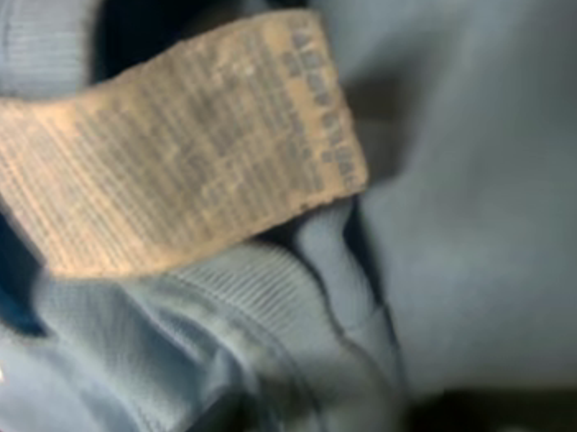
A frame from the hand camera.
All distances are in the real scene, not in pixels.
Say how far the point at 63,115 is from the point at 571,9. Answer in a sentence. Answer: They're about 6.3 cm apart.
Say how far the point at 355,79 is from the point at 304,350. Answer in a sentence. Answer: They're about 4.3 cm apart.
Say how far the point at 349,252 is from the point at 324,367. Answer in a sentence. Answer: They're about 2.0 cm apart.
Hey, which is nearer the camera, the point at 63,115 or the point at 304,350? Answer in a sentence. Answer: Pretty sure it's the point at 63,115.
Which is closer: the point at 349,252, the point at 571,9? Answer in a sentence. Answer: The closer one is the point at 571,9.
distance camera the point at 452,107
Tell me briefly. Answer: 7.2 cm from the camera.
Quick one: depth of the point at 324,367? Tell me briefly. Answer: Maybe 8.6 cm.
Where along the depth axis is the point at 355,79, counting from the camera? Tell me briefly. Answer: Roughly 7.7 cm.
